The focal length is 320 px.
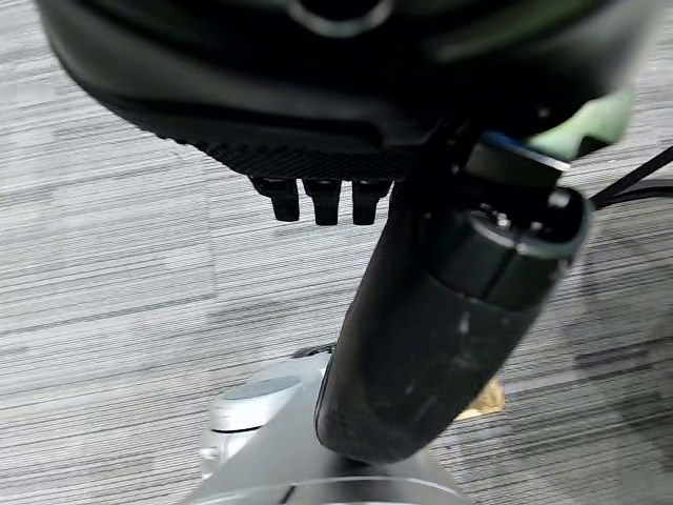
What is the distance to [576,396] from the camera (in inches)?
22.67

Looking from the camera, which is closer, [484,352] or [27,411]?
[484,352]

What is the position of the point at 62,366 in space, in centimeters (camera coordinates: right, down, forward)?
(-52.4, 17.9, 57.2)

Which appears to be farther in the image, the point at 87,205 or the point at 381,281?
the point at 87,205

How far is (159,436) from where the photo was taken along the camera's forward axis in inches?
21.56

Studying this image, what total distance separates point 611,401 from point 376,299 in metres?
0.728

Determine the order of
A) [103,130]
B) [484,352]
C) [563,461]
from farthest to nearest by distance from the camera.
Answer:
[103,130] > [563,461] > [484,352]

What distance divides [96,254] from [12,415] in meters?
0.317

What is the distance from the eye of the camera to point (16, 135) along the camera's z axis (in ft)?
2.232

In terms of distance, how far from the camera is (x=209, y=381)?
1.847 ft

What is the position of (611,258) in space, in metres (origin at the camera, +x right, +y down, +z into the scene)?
(0.517, -0.018, 0.635)

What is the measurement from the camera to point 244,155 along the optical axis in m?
0.068

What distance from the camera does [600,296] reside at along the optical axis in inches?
24.28

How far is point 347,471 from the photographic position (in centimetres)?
9.3

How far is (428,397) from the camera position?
2.50 inches

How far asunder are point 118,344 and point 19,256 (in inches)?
11.07

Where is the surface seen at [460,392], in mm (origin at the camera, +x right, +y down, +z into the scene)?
(21, 25, 63)

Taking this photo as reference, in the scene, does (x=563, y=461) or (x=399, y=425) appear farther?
(x=563, y=461)

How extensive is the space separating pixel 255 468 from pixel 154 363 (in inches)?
22.32

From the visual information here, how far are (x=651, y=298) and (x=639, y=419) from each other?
0.745 feet

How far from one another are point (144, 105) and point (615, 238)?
0.821 m

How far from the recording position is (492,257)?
0.048m

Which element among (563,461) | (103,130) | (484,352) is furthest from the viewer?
(103,130)
